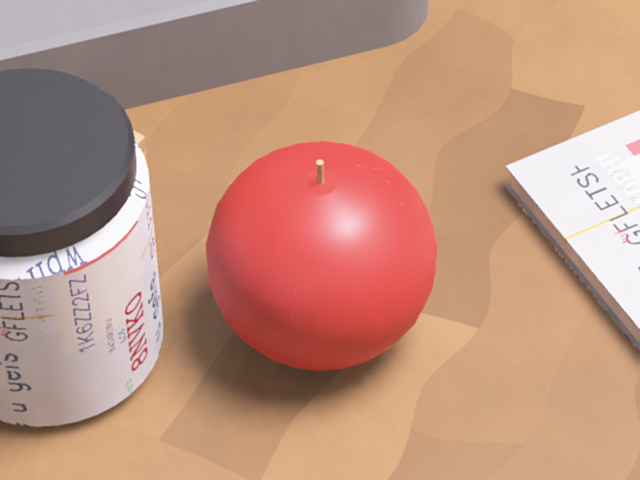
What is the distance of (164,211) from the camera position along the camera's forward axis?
878 millimetres

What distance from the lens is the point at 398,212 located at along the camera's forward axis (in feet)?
2.58

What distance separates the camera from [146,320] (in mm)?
799

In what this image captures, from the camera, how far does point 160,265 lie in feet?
2.82

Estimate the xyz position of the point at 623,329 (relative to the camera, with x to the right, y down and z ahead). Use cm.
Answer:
(11.1, 3.3, 83.6)

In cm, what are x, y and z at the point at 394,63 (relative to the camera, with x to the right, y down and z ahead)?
(3.0, -7.2, 93.1)

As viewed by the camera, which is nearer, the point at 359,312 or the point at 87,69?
the point at 359,312

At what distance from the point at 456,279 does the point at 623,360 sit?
0.07 metres

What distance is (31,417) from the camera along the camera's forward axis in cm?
79.9

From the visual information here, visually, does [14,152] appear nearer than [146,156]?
Yes

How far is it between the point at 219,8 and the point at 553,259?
164 millimetres

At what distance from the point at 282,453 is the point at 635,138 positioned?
0.20 meters

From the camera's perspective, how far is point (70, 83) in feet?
2.54

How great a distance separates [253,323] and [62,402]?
0.238 feet

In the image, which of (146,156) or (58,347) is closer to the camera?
(58,347)

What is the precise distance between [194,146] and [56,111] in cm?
14.1

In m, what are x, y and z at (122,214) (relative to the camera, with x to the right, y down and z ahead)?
(-0.066, -0.008, 0.757)

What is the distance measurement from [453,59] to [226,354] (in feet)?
0.58

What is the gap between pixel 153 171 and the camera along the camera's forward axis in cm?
89.2

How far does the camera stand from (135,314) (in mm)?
788

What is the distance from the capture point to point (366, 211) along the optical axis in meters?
0.78
